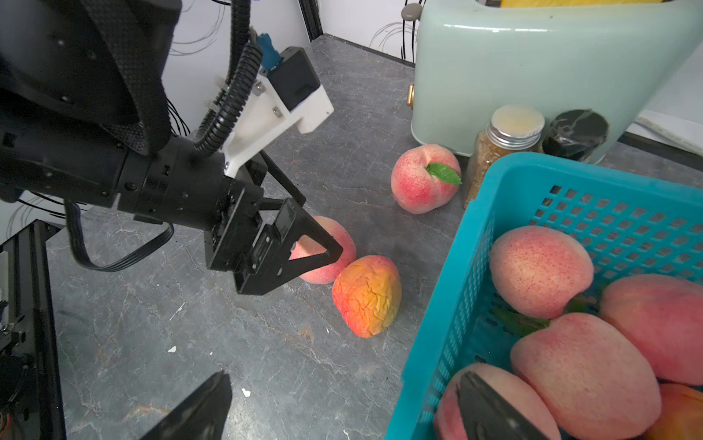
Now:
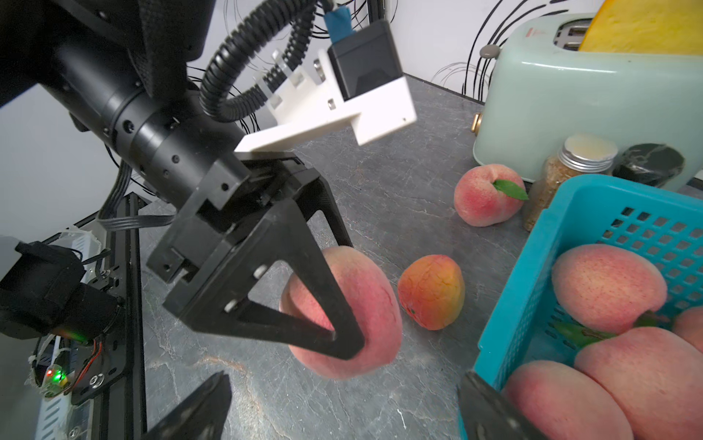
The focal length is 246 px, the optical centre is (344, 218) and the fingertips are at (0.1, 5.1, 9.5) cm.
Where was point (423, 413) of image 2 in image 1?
[370, 430]
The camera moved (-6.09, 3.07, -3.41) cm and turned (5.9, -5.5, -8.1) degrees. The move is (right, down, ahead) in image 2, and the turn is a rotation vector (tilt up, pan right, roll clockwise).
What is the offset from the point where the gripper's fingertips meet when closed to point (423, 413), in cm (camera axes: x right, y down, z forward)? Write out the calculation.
Match in image 1: (370, 430)
Lens distortion: small
Without the rotation = (370, 430) rotated by (-5.9, 5.5, 8.1) degrees = (362, 485)
Shift in y = 485 − 413 = 72 px
Pixels from centre = 485 − 218 = 267 px
Depth = (focal length × move down − pixels from centre × move ahead) / shift = (246 × 3.07 − 267 × (-3.41)) / 72 = (755.22 − (-910.47)) / 72 = 1665.69 / 72 = 23.1 cm
Right of the camera ≈ 7.5 cm
Down from the camera ≈ 17.1 cm
From the fingertips = (right, down, depth) − fingertips = (7.5, 17.1, 23.1) − (0.1, 5.1, 9.5) = (7.4, 12.0, 13.6) cm
Is that point where the fingertips would close? no
